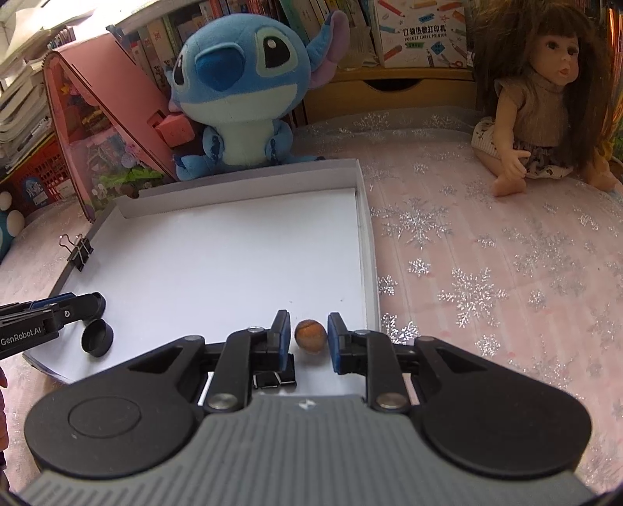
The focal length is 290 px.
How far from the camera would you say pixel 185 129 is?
288 mm

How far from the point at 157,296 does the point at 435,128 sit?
0.35 metres

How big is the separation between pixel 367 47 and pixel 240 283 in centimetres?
32.9

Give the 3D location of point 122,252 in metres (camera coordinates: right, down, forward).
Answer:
(-0.205, 0.004, 0.272)

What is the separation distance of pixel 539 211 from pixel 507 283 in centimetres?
10.5

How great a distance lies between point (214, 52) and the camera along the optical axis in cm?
19.8

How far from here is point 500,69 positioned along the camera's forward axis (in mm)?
212

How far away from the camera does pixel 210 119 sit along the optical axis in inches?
9.94

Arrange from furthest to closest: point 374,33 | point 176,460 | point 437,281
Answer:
point 374,33, point 437,281, point 176,460

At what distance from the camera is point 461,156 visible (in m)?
0.29

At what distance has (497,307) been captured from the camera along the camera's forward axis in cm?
16.7

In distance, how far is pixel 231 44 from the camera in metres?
0.19

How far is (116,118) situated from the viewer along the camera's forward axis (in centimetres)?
23.4

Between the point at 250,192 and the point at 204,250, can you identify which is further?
the point at 250,192

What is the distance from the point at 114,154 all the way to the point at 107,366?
0.804 ft

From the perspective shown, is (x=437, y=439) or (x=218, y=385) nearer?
(x=437, y=439)

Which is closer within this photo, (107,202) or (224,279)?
(224,279)

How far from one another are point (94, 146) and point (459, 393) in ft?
1.33

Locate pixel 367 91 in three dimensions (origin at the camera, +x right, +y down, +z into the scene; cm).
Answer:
(7.2, -19.4, 31.7)

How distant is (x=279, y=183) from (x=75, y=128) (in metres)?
0.27

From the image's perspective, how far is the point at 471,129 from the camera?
0.31m

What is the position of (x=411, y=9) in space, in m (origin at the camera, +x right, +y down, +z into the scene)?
(0.122, -0.283, 0.241)

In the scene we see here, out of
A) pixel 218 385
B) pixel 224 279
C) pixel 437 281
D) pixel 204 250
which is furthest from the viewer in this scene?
pixel 204 250
